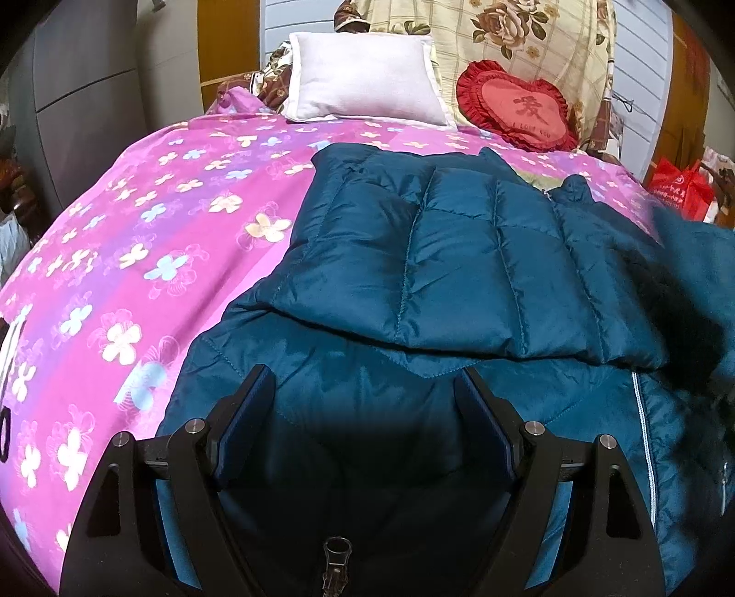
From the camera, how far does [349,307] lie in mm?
132

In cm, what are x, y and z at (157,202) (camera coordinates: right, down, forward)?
(-27.0, -12.8, 28.1)

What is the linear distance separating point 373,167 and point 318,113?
48.1 centimetres

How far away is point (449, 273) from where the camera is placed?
5.77 inches

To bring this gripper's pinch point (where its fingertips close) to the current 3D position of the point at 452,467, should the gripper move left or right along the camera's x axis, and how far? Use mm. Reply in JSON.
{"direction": "right", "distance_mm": 36}

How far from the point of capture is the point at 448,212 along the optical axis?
7.18 inches

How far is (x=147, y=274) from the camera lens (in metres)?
0.190

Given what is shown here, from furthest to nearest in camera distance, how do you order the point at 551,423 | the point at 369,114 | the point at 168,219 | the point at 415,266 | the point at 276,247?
the point at 369,114, the point at 168,219, the point at 276,247, the point at 415,266, the point at 551,423

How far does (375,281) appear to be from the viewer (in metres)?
0.140

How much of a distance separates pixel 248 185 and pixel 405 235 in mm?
227

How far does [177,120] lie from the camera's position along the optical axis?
101.7cm

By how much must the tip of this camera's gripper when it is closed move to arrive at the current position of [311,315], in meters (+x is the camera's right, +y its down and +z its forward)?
(-0.025, -0.028, 0.004)

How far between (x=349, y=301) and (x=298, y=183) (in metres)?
0.219

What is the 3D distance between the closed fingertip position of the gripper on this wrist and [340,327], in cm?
2.5

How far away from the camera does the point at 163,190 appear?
305mm

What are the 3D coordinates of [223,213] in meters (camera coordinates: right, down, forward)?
(-0.142, -0.088, 0.251)

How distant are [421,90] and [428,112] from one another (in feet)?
0.225

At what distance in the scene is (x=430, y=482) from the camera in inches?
3.65

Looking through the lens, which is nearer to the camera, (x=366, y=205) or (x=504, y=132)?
(x=366, y=205)

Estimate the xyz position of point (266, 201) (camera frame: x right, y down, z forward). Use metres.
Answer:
(-0.100, -0.102, 0.265)

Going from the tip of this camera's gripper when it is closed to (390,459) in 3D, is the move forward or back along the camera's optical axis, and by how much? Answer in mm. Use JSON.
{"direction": "back", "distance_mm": 30}

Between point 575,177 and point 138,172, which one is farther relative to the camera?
point 138,172

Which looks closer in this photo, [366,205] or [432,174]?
[366,205]

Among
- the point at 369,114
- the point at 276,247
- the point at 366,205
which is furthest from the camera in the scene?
the point at 369,114

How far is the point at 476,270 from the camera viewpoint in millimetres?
148

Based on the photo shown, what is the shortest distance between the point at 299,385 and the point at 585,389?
14.8 centimetres

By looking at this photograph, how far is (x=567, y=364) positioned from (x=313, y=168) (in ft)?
1.094
